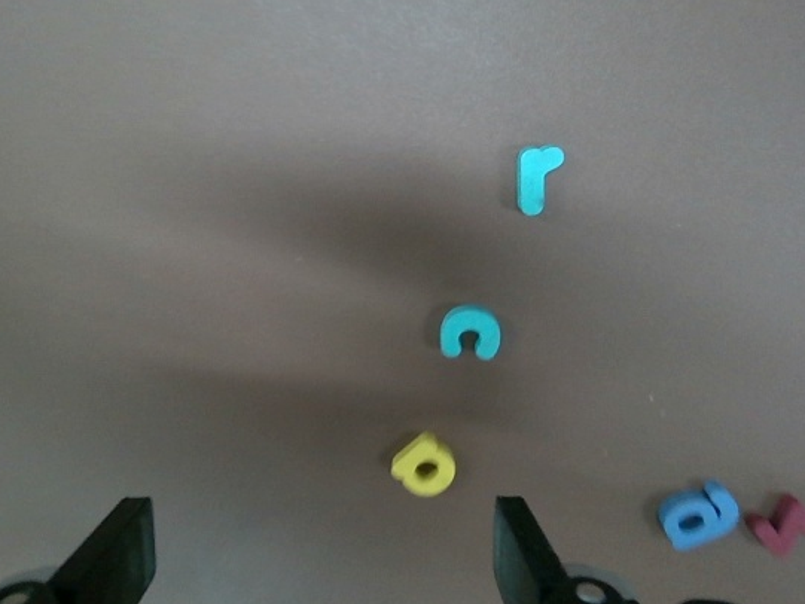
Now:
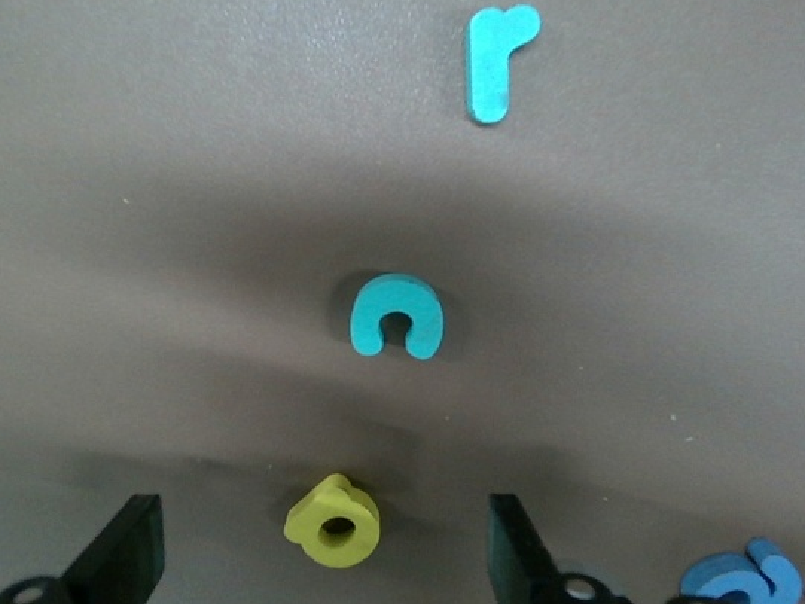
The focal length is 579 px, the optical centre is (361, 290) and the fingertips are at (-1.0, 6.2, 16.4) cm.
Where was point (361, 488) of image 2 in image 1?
[444, 441]
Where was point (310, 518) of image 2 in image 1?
[408, 462]
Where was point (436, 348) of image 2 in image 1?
[495, 353]
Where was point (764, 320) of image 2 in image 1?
[713, 335]
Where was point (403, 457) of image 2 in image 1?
[473, 422]
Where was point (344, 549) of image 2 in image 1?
[430, 483]
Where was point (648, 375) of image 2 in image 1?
[634, 372]
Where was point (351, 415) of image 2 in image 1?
[439, 394]
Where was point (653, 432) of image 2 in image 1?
[637, 410]
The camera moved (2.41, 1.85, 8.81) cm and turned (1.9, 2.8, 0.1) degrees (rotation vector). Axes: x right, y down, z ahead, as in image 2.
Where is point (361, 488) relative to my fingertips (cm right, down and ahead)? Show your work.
Same point in image 1: (444, 441)
Lens distortion: small
Corrected for the turn = (444, 441) rotated by (-1.9, -2.8, -0.1) degrees = (416, 461)
Disparity in x = 416 − 361 = 55 px
Pixels from centre = 416 − 361 = 55 px
Depth = (focal length × move right − pixels from centre × move ahead) ÷ disparity = (579 × 2.41 − 55 × 8.81) ÷ 55 = (1395.39 − 484.55) ÷ 55 = 910.84 ÷ 55 = 16.6 cm
Right of the camera = (x − centre x) × depth ÷ focal length = (361 − 361) × 16.6 ÷ 579 = 0.0 cm
Down from the camera = (y − centre y) × depth ÷ focal length = (488 − 290) × 16.6 ÷ 579 = 5.7 cm
Offset = (right, down, depth) − fingertips = (0.0, 5.7, 16.6) − (-1.0, 6.2, 16.4) = (1.0, -0.5, 0.2) cm
Would closing now pinch that exact spot? yes
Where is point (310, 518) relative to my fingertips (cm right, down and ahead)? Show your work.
Same point in image 1: (408, 462)
Lens distortion: small
Corrected for the turn = (408, 462) rotated by (-1.9, -2.8, -0.1) degrees = (380, 483)
Disparity in x = 380 − 310 = 70 px
Pixels from centre = 380 − 361 = 19 px
Depth = (focal length × move right − pixels from centre × move ahead) ÷ disparity = (579 × 2.41 − 19 × 8.81) ÷ 70 = (1395.39 − 167.39) ÷ 70 = 1228 ÷ 70 = 17.5 cm
Right of the camera = (x − centre x) × depth ÷ focal length = (310 − 361) × 17.5 ÷ 579 = -1.5 cm
Down from the camera = (y − centre y) × depth ÷ focal length = (518 − 290) × 17.5 ÷ 579 = 6.9 cm
Offset = (right, down, depth) − fingertips = (-1.5, 6.9, 17.5) − (-1.0, 6.2, 16.4) = (-0.5, 0.7, 1.1) cm
Would closing now pinch that exact spot? maybe
